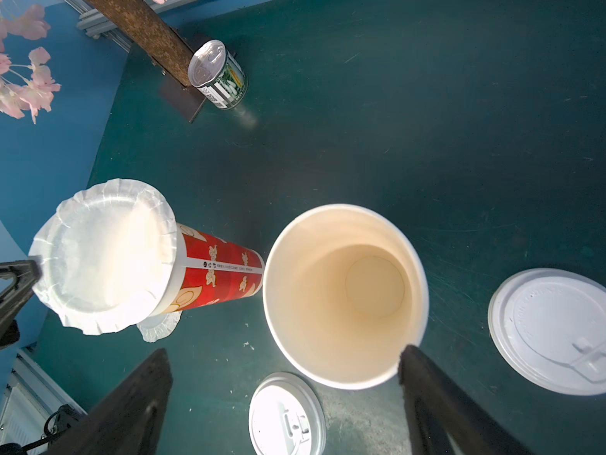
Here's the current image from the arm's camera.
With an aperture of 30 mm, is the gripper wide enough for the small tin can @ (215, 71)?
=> no
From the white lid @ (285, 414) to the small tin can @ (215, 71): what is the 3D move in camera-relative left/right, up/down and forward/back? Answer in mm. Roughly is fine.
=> left by 103 mm / up by 408 mm / forward by 108 mm
